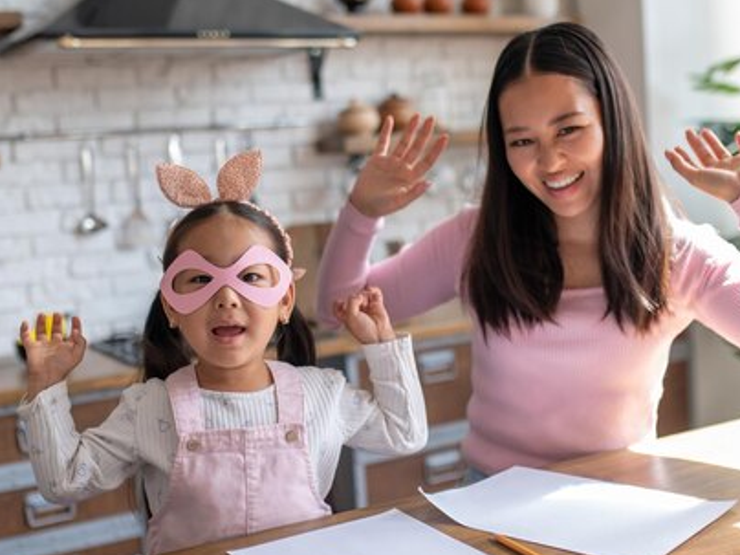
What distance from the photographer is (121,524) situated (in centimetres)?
281

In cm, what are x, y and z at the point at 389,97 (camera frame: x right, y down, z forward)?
(7, -62, 376)

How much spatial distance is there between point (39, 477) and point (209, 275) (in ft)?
1.09

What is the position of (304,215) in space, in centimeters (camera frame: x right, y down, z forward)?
(-22, -21, 368)

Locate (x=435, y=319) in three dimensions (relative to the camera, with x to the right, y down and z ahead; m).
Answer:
(0.20, 0.13, 3.32)

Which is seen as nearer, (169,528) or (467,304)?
(169,528)

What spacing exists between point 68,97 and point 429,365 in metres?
1.37

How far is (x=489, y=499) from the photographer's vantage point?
1383 millimetres

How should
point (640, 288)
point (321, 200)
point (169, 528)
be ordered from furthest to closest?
point (321, 200) > point (640, 288) > point (169, 528)

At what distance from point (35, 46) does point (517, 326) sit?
1.76 m

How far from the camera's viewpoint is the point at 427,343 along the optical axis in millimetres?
3175

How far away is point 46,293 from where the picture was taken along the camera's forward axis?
10.9 feet

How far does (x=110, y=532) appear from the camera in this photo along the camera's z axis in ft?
9.18

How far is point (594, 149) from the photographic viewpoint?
1.70 meters

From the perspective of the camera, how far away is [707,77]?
360 cm

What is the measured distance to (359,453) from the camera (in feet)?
10.0

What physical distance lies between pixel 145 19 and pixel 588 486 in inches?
76.2

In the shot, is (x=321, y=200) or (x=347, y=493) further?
(x=321, y=200)

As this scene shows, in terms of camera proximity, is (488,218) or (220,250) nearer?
(220,250)

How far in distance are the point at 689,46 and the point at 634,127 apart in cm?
236

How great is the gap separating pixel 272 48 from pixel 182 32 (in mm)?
488

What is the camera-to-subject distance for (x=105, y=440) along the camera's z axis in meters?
1.42

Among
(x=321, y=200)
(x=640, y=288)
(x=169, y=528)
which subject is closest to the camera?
(x=169, y=528)
